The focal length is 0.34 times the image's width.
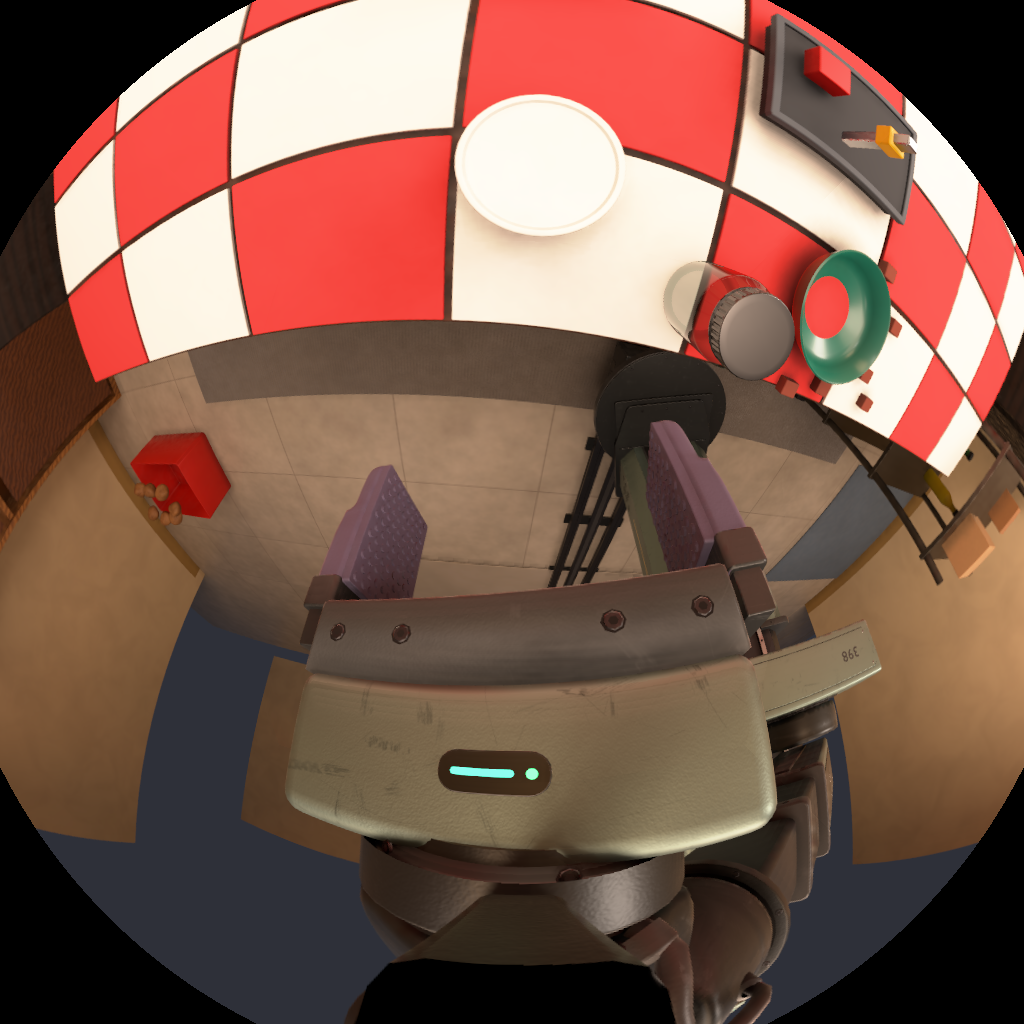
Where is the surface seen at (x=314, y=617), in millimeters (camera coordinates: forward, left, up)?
(83, 56, -30)

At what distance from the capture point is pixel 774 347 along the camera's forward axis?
195 millimetres

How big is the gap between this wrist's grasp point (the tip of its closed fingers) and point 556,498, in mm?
1441

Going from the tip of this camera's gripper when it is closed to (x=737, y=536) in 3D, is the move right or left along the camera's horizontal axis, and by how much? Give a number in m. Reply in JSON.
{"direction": "right", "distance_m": 0.049}

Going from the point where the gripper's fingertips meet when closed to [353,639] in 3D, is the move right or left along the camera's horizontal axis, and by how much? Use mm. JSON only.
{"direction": "left", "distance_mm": 40}

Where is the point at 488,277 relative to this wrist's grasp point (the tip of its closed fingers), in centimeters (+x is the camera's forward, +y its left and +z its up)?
(14.0, 2.7, 20.7)

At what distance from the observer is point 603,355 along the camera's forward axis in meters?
1.035

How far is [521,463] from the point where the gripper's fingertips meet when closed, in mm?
1296

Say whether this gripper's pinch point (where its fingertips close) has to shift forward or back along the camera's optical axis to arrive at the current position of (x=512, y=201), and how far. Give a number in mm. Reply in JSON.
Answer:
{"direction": "forward", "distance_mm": 32}

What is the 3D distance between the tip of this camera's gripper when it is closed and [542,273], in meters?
0.251

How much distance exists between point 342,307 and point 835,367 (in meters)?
0.580

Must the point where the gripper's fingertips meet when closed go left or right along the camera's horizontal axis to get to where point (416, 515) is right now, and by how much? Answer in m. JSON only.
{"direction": "left", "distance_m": 0.045}

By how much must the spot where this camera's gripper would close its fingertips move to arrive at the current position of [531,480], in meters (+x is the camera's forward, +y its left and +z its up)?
(1.350, -0.079, 0.123)

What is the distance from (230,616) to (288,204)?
4784 millimetres

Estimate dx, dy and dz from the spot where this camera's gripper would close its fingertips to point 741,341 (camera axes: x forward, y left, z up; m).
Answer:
(0.067, -0.168, 0.116)

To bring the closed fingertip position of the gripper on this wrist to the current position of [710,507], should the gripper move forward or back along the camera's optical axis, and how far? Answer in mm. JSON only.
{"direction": "back", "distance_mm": 52}

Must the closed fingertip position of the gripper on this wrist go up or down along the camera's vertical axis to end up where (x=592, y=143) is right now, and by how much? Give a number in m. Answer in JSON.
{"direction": "up", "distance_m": 0.225}

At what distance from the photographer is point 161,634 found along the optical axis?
5.649 feet

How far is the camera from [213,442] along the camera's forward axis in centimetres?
129.3

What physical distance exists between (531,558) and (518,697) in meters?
1.875
